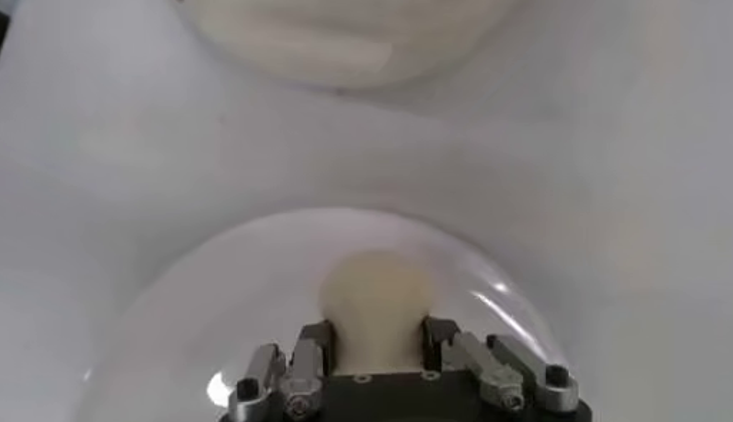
As far as I can tell, pixel (359, 221) is 30.2cm from the camera.
The camera sees pixel (172, 37) at a depth of 32.8cm.
In this image, the depth of pixel (62, 282) is roughly 29.1cm.
Looking through the camera, pixel (537, 82) is about 36.3cm away.
The photo places pixel (476, 150) at a depth of 34.7cm.
